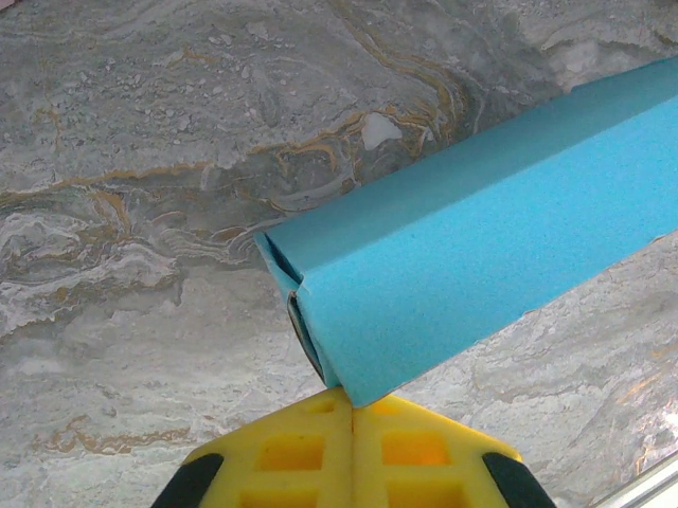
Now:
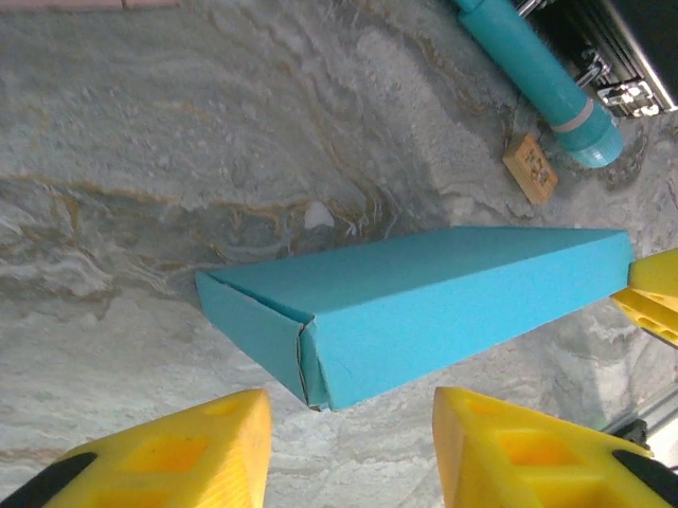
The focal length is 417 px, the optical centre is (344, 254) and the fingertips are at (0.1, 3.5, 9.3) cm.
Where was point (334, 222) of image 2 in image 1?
[401, 132]
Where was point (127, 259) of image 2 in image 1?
[183, 238]
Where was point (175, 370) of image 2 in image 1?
[267, 339]
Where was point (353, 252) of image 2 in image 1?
[413, 169]
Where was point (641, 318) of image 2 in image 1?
out of view
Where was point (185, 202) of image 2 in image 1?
[222, 161]
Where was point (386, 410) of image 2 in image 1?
[528, 338]
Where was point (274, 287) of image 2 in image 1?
[299, 240]
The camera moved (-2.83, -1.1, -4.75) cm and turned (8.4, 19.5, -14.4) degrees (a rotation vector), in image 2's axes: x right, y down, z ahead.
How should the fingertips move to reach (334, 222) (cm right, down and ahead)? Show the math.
Match in image 1: (401, 132)
Lens distortion: small
Without the rotation = (401, 132) rotated by (-8.4, -19.5, 14.4) degrees = (280, 196)
Parallax in x = 280 − 334 = -54 px
Pixels from centre = 280 − 344 = -64 px
Depth = (focal length × move right − pixels from centre × move ahead) / parallax = (417 × (-2.83) − (-64) × (-4.75)) / (-54) = (-1180.11 − 304) / (-54) = -1484.11 / (-54) = 27.5 cm
Right of the camera = (x − centre x) × depth / focal length = (334 − 344) × 27.5 / 417 = -0.7 cm
Down from the camera = (y − centre y) × depth / focal length = (222 − 254) × 27.5 / 417 = -2.1 cm
From the fingertips = (right, down, depth) − fingertips = (-0.7, -2.1, 27.5) − (0.1, 3.5, 9.3) = (-0.8, -5.6, 18.2) cm
Is that point where the fingertips would close? no
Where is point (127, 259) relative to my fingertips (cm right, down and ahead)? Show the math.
Match in image 1: (183, 238)
Lens distortion: small
Without the rotation = (183, 238) rotated by (-8.4, -19.5, 14.4) degrees = (-8, 233)
Parallax in x = -8 − 127 = -135 px
Pixels from centre = -8 − 344 = -352 px
Depth = (focal length × move right − pixels from centre × move ahead) / parallax = (417 × (-2.83) − (-352) × (-4.75)) / (-135) = (-1180.11 − 1672) / (-135) = -2852.11 / (-135) = 21.1 cm
Right of the camera = (x − centre x) × depth / focal length = (127 − 344) × 21.1 / 417 = -11.0 cm
Down from the camera = (y − centre y) × depth / focal length = (259 − 254) × 21.1 / 417 = 0.3 cm
From the fingertips = (right, down, depth) − fingertips = (-11.0, 0.3, 21.1) − (0.1, 3.5, 9.3) = (-11.1, -3.2, 11.8) cm
Is that point where the fingertips would close? no
